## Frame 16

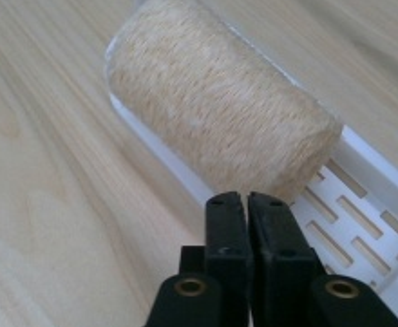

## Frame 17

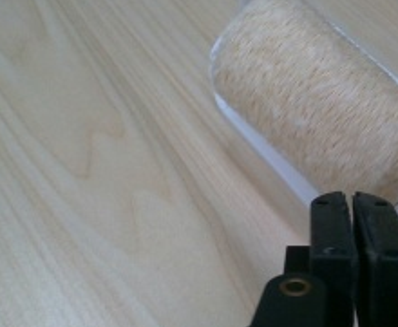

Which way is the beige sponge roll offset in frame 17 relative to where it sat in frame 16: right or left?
Right.
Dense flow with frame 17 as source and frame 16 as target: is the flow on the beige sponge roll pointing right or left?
Left.
